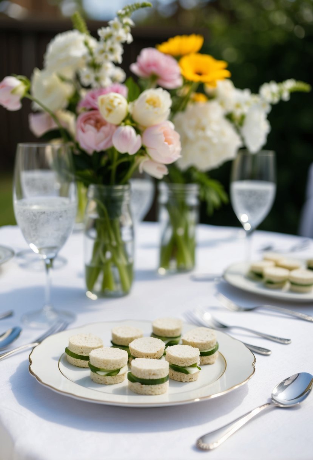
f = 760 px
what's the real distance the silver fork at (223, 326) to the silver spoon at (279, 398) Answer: 7.3 inches
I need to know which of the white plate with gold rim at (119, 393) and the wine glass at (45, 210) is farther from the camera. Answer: The wine glass
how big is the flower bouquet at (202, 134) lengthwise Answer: 14.5 inches
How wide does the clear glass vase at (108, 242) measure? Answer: 2.7 inches
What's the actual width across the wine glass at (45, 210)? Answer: 3.0 inches
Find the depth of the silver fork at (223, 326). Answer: 36.7 inches
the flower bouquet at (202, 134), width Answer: 8.6 inches
